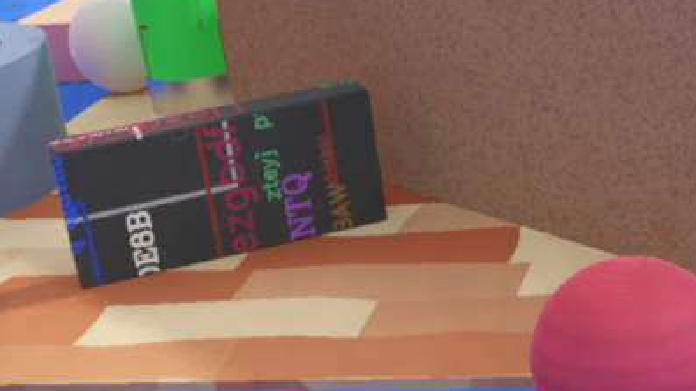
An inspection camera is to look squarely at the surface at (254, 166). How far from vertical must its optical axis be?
90 degrees

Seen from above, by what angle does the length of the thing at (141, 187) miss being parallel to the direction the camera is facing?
79 degrees

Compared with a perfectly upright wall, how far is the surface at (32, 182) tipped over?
0 degrees

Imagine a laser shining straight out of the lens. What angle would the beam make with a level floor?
19 degrees

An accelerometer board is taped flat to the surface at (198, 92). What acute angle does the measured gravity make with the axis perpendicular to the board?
90 degrees

